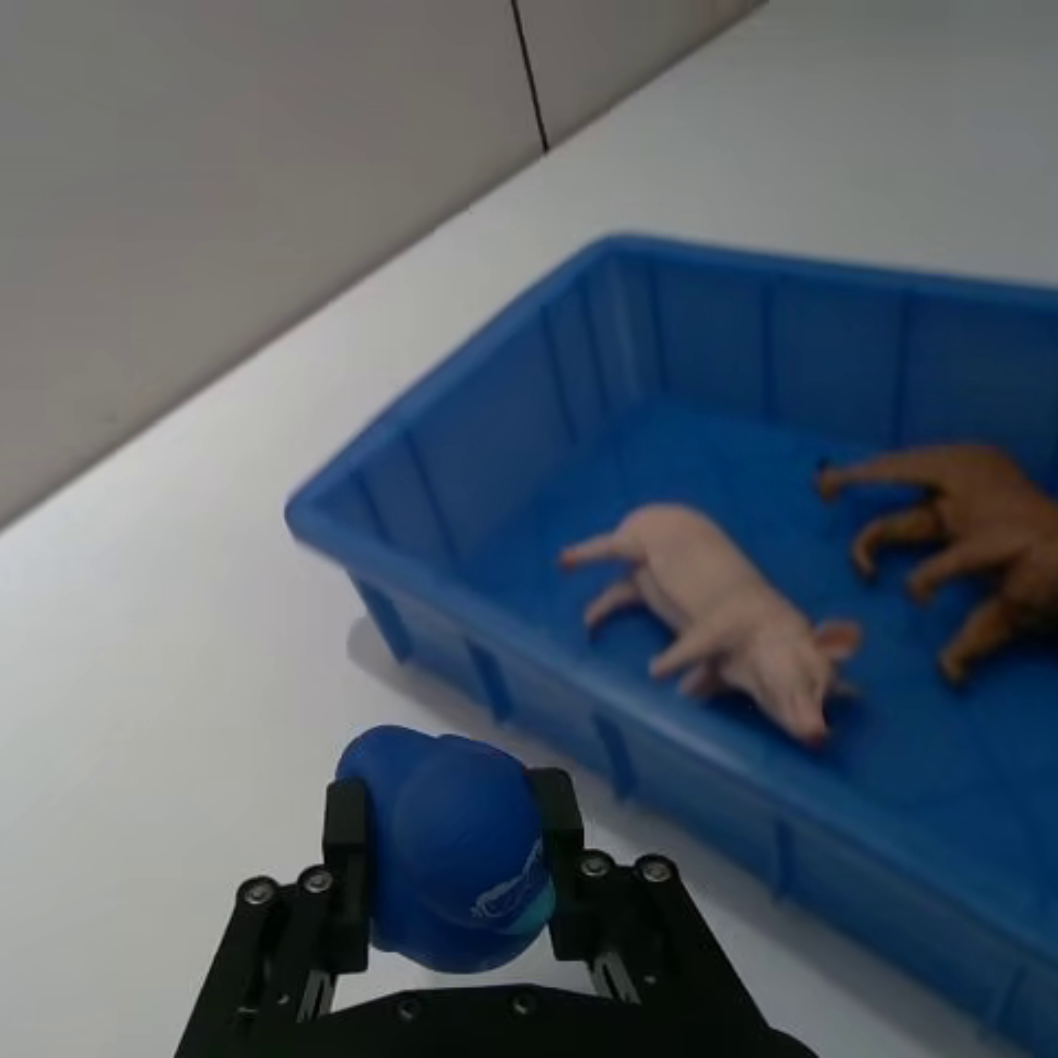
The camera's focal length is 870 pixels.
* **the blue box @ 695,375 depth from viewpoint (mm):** 334
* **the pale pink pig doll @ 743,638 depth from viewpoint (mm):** 231
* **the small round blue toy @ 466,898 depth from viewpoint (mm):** 152
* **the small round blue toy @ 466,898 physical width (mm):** 30
